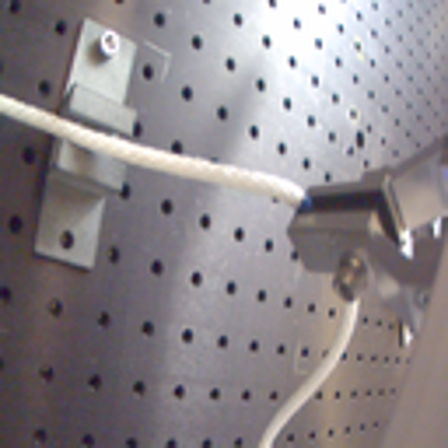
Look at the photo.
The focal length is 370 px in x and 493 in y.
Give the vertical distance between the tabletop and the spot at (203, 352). roughly 0.0 centimeters
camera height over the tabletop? roughly 17.5 centimeters
